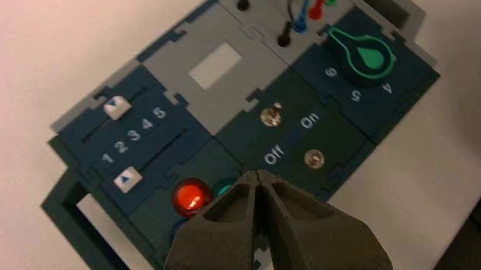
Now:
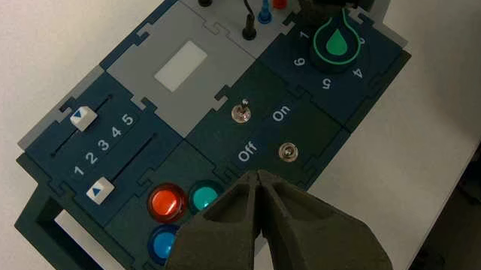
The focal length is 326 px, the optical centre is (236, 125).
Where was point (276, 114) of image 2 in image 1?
[304, 121]
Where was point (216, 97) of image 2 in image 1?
[247, 99]
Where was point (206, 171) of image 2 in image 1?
[232, 170]
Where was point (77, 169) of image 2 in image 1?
[105, 156]
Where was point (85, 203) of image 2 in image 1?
[111, 191]
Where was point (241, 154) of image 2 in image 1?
[268, 156]
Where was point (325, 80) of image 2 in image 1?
[355, 92]
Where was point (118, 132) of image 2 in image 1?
[149, 124]
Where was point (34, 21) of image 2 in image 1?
[70, 11]
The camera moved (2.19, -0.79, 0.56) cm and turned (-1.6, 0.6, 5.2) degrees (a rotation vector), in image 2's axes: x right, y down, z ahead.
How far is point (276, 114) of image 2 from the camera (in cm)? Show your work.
Match in image 1: (304, 121)
Lens distortion: small
Without the rotation = (304, 121) rotated by (1.6, -0.6, -5.2) degrees = (299, 106)
Disparity in x = 299 - 276 = 23 px
Pixels from centre = 299 - 236 = 63 px
Depth = (focal length * move right - pixels from centre * move ahead) / disparity = (326 * 2.19 - 63 * 0.56) / 23 = (713.94 - 35.28) / 23 = 678.66 / 23 = 29.5 cm
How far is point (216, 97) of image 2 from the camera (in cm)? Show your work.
Match in image 1: (247, 99)
Lens distortion: small
Without the rotation = (247, 99) rotated by (1.6, -0.6, -5.2) degrees = (241, 89)
Disparity in x = 241 - 216 = 25 px
Pixels from centre = 241 - 236 = 5 px
Depth = (focal length * move right - pixels from centre * move ahead) / disparity = (326 * 2.19 - 5 * 0.56) / 25 = (713.94 - 2.8) / 25 = 711.14 / 25 = 28.4 cm
